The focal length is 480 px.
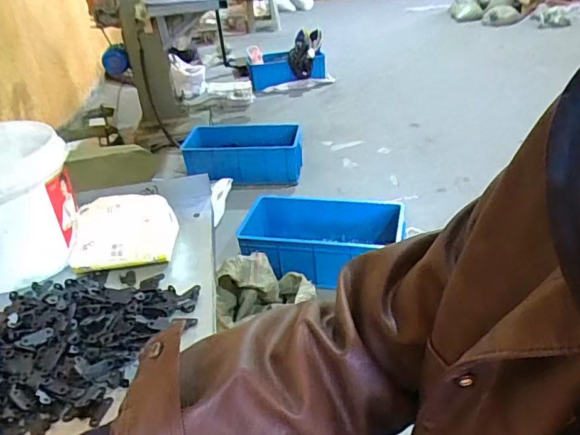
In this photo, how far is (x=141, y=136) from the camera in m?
2.79

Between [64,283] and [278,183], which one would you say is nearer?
[64,283]

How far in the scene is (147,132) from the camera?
2.77 metres

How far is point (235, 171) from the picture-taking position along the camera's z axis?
245.3 centimetres

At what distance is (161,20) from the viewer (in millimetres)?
2569

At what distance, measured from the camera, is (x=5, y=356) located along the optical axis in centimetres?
48.7

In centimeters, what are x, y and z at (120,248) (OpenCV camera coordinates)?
(-20.7, 3.8, 60.2)

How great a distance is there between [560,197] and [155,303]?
0.45 metres

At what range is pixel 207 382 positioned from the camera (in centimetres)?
31.9

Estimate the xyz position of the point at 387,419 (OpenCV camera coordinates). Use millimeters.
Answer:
(68, 142, 334)

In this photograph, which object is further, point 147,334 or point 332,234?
point 332,234

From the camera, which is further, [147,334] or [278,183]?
[278,183]

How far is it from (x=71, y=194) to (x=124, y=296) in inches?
6.90

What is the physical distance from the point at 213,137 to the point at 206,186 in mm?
1720

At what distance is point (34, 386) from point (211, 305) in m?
0.19

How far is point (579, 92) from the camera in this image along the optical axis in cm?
21.9

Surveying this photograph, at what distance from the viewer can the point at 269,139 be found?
2.49 m

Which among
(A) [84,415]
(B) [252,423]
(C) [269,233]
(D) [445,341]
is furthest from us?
(C) [269,233]

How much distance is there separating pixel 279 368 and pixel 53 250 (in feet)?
1.35

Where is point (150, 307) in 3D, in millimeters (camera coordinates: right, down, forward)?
(-154, 99, 541)

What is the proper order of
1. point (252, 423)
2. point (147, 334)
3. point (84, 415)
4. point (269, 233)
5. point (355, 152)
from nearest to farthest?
point (252, 423) < point (84, 415) < point (147, 334) < point (269, 233) < point (355, 152)

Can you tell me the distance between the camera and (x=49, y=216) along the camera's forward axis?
601mm

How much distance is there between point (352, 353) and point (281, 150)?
2234mm
